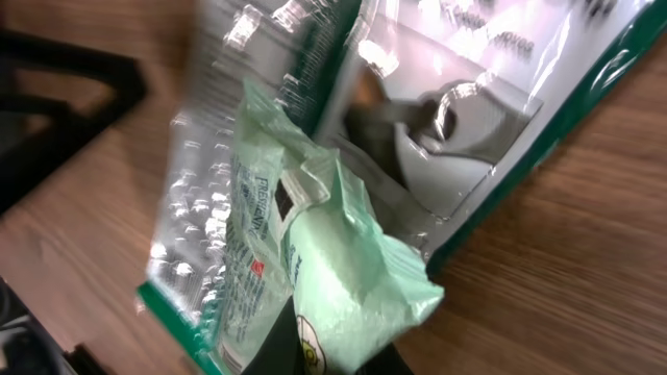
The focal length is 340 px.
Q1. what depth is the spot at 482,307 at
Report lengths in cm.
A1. Somewhere near 11.3 centimetres.

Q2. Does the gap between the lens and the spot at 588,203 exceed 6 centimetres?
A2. yep

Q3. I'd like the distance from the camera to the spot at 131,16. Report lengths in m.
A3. 0.184 metres, roughly.

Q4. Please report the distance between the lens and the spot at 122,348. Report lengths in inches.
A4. The spot at 122,348 sits about 12.5 inches away.

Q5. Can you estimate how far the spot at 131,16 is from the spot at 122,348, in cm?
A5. Roughly 29.6 centimetres in a straight line.

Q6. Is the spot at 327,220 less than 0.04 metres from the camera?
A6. nope

